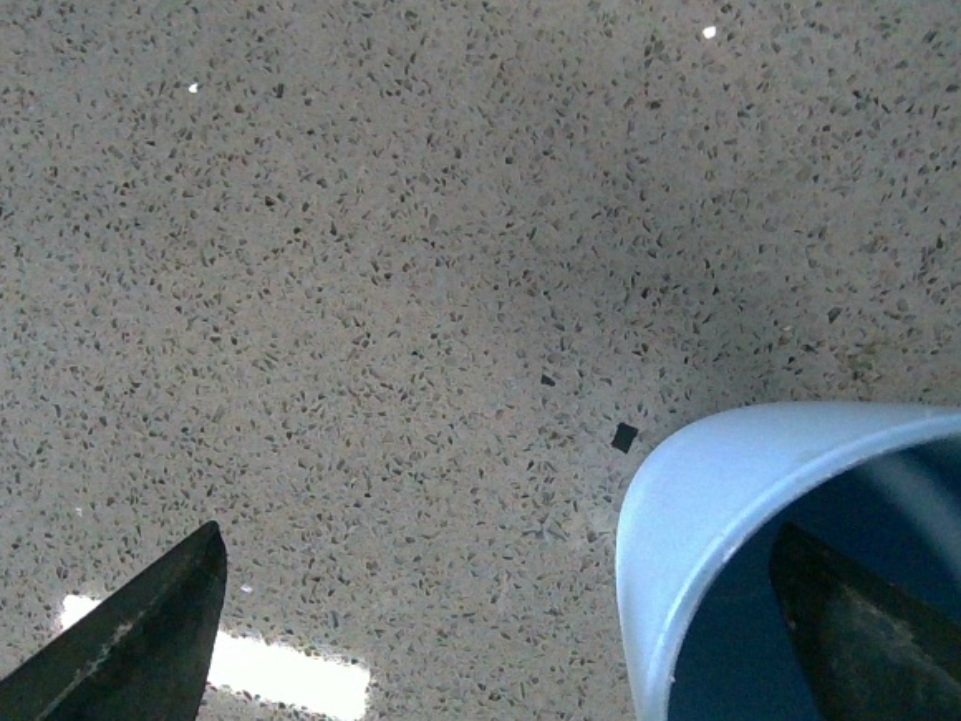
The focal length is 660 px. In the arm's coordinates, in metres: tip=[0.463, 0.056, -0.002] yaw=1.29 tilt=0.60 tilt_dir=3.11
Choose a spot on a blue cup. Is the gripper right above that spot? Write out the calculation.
Blue cup: pixel (680, 549)
Where the gripper would land: (506, 502)
Gap right in the image ≈ 0.027 m
Gap up in the image ≈ 0.001 m
Image right, in the arm's axes = (cos(yaw), sin(yaw)) = (cos(1.29), sin(1.29)) = (0.277, 0.961)
Image up, in the arm's axes = (-sin(yaw), cos(yaw)) = (-0.961, 0.277)
Move = gap right · image right + gap up · image up = 0.027 · (0.277, 0.961) + 0.001 · (-0.961, 0.277) = (0.007, 0.026) m
New position = tip + move = (0.463, 0.056) + (0.007, 0.026) = (0.470, 0.082) m
Length of the move = √(0.007² + 0.026²) = 0.027 m
Lined up (within 0.02 m)? 0.027 ≥ 0.02, so no
